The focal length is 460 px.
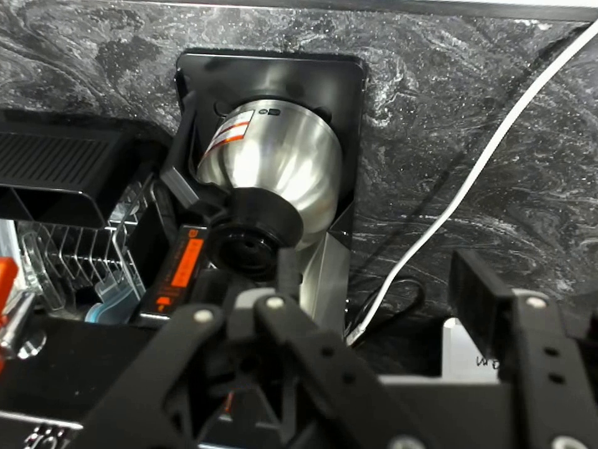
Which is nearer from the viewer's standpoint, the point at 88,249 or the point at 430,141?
the point at 430,141

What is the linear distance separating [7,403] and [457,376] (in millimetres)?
666

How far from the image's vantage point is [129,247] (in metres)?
0.57

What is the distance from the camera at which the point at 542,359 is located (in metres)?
0.09

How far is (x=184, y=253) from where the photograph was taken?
318 mm

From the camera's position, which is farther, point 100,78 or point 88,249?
point 88,249

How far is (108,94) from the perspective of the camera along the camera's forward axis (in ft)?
1.95

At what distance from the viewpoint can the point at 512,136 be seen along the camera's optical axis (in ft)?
1.78

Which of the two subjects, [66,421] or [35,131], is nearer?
[66,421]

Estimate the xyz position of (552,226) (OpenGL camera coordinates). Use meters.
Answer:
(0.344, -0.002, -0.630)

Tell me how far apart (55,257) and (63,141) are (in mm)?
243

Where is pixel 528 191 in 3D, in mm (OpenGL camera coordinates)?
(295, 42, -595)

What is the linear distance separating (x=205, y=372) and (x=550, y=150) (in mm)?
556

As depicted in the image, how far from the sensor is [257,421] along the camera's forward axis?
25.6 centimetres

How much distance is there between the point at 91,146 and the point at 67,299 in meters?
0.34

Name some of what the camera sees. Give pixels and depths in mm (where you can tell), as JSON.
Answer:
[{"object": "white cable", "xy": [466, 181]}, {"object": "black holder", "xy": [6, 168], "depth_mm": 522}, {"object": "steel pot", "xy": [286, 149], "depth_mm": 496}]

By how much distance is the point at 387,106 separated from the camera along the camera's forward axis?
1.768ft

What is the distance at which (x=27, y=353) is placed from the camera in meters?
0.28
